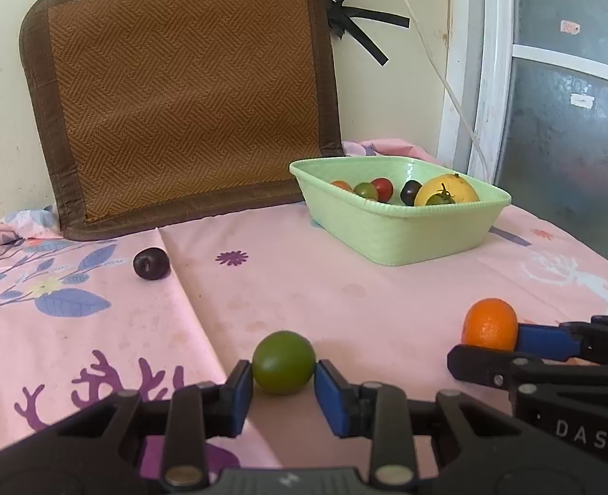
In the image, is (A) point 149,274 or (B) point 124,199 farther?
(B) point 124,199

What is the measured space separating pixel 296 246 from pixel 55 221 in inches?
11.51

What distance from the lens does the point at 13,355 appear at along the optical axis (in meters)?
0.161

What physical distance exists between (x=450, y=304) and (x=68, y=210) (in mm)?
420

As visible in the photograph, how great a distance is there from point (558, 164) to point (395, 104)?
11.44 inches

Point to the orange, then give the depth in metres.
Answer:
(489, 323), 0.162 metres

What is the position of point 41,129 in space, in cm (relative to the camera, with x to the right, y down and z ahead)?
(-30.7, -15.0, 32.2)

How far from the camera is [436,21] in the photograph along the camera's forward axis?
0.525 m

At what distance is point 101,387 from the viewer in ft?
0.496

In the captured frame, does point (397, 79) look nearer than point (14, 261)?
No

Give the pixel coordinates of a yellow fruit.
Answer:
(461, 187)

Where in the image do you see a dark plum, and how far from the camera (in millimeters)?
(151,263), 239 millimeters

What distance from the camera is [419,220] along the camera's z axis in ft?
0.802

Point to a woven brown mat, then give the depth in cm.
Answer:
[184, 95], 38.7 cm

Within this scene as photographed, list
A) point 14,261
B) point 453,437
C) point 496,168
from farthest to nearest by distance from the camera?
point 496,168, point 14,261, point 453,437

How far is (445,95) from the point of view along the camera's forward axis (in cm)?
60.0

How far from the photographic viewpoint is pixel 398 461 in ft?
0.197

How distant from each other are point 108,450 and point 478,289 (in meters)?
0.260

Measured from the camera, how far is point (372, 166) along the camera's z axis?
1.335 ft

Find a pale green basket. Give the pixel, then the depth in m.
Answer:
(403, 234), 0.251 m

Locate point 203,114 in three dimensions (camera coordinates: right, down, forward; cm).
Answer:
(-12.1, -16.6, 40.6)

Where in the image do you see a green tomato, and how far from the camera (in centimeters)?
(283, 362), 14.0 centimeters

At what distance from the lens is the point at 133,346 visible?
0.597ft
